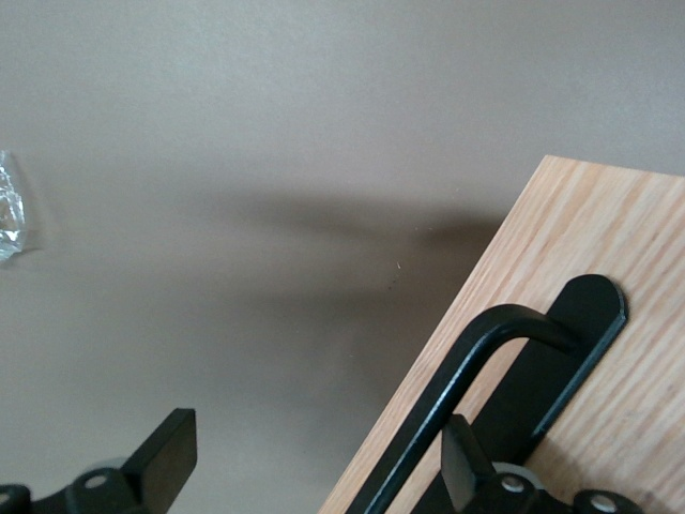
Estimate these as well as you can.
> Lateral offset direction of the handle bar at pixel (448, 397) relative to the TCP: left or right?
right
